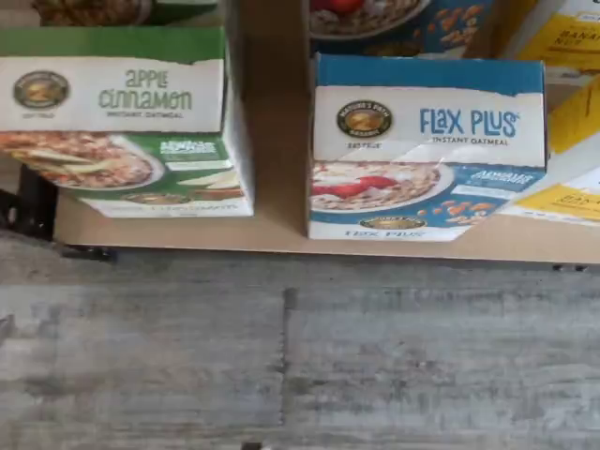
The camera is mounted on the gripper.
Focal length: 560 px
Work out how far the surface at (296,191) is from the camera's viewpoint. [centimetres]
50.0 centimetres
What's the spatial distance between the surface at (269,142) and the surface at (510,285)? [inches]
11.0 inches
